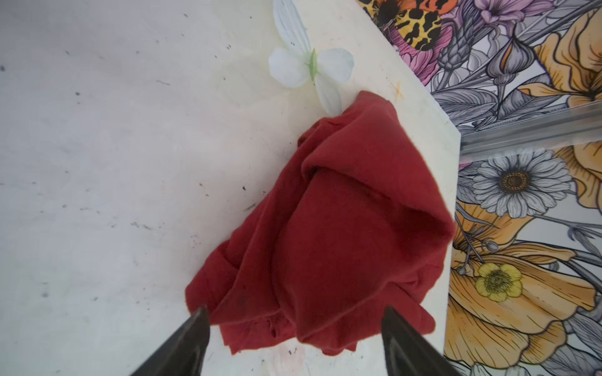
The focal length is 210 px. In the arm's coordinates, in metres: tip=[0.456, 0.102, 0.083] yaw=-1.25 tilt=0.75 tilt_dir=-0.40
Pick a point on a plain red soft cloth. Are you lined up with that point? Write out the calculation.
Plain red soft cloth: at (343, 199)
Where the gripper would land if it went straight down: (259, 293)
Offset right in the image ≈ 0.034 m
Offset up in the image ≈ 0.052 m
Image right, in the arm's axes = (cos(yaw), sin(yaw)) = (cos(-1.25), sin(-1.25)) = (0.315, -0.949)
Image up, in the arm's axes = (-sin(yaw), cos(yaw)) = (0.949, 0.315)
Move = offset right × image right + offset up × image up = 0.034 × (0.315, -0.949) + 0.052 × (0.949, 0.315) = (0.060, -0.016) m
Target = tip + move = (0.456, 0.102) + (0.060, -0.016) = (0.516, 0.086) m
Length of the move = √(0.060² + (-0.016)²) = 0.062 m
Lined up (within 0.02 m)? 0.062 ≥ 0.02, so no
